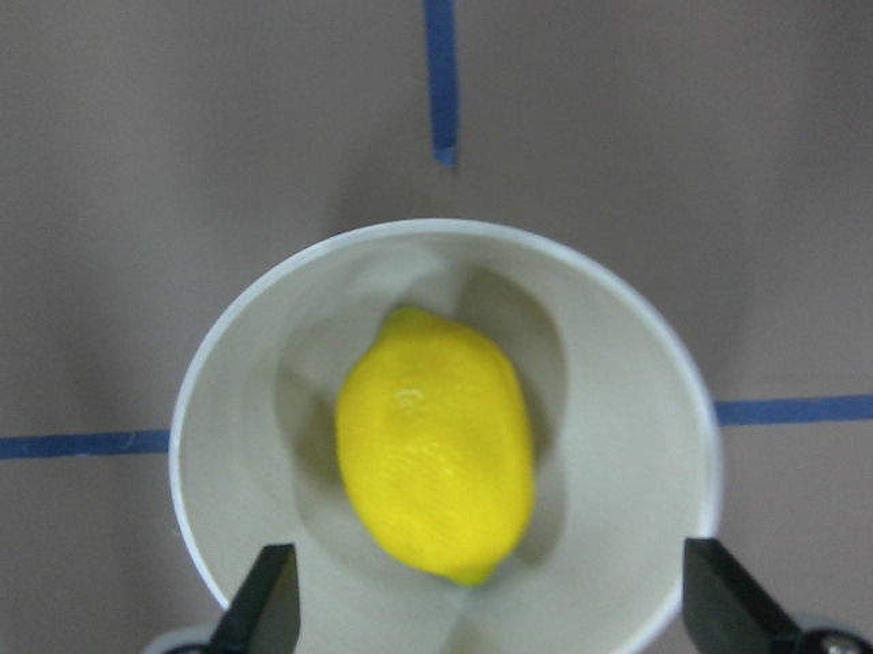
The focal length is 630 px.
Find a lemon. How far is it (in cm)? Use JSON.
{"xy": [437, 442], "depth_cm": 18.2}
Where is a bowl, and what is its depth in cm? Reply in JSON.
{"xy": [621, 410], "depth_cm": 21.1}
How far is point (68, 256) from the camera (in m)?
0.240
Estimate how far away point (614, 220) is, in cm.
21.8
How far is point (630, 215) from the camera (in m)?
0.217
